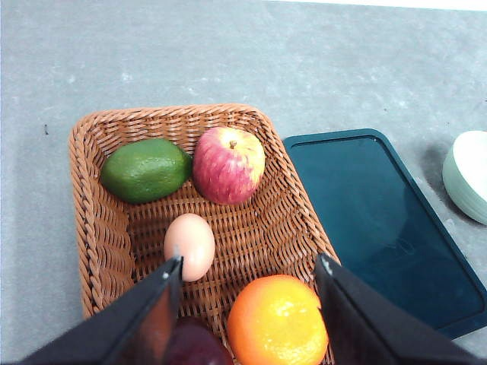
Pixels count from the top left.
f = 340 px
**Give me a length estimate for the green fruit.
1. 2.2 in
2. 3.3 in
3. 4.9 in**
2. 3.3 in

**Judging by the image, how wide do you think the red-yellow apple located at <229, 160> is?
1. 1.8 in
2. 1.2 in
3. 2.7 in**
3. 2.7 in

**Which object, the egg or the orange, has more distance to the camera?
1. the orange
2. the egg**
2. the egg

